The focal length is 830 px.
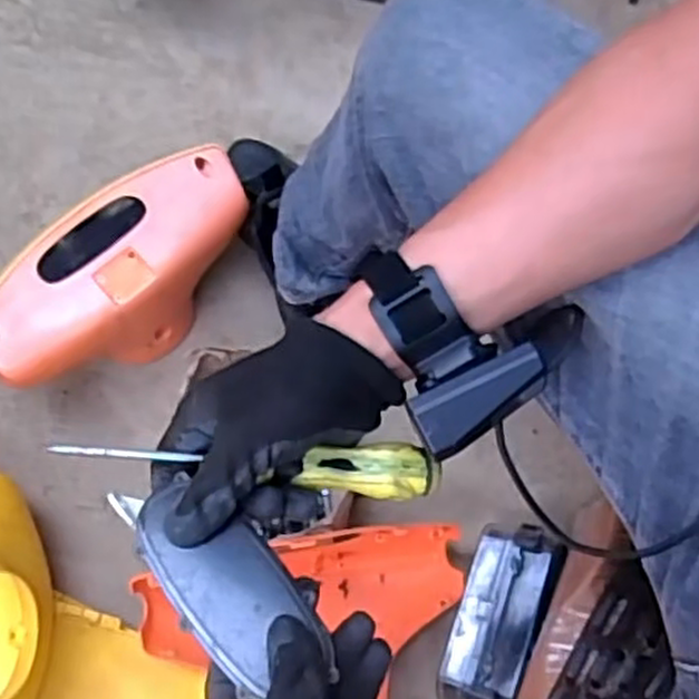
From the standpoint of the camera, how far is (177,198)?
2.716 feet

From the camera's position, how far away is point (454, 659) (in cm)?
74.9

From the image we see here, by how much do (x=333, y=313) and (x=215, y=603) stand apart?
0.15 metres

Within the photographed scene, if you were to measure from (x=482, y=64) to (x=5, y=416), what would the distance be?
2.215ft

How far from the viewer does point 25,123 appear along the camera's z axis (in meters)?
1.07

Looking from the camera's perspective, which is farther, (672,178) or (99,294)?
(99,294)

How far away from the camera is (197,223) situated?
0.83 m

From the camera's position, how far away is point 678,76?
0.37 meters

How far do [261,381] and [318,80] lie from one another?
763 millimetres

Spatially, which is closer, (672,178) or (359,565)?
(672,178)

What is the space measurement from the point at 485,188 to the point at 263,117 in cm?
72.6

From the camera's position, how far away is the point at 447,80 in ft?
1.50

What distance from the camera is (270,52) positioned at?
109.0cm

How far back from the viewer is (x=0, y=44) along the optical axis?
3.672 feet

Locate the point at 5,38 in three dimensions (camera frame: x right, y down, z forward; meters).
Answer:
(-0.446, -0.396, 1.124)

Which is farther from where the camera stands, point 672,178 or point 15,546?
point 15,546

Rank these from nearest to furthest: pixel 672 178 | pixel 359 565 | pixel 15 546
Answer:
pixel 672 178 → pixel 15 546 → pixel 359 565

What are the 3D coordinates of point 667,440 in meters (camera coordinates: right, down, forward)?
(0.165, 0.049, 0.434)

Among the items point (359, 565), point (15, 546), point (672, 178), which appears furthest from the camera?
point (359, 565)

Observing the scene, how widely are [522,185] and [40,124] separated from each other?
0.85 meters

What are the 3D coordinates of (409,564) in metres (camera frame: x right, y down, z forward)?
(0.059, 0.214, 0.806)

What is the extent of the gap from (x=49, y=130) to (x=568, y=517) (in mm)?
774

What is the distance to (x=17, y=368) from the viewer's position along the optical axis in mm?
779
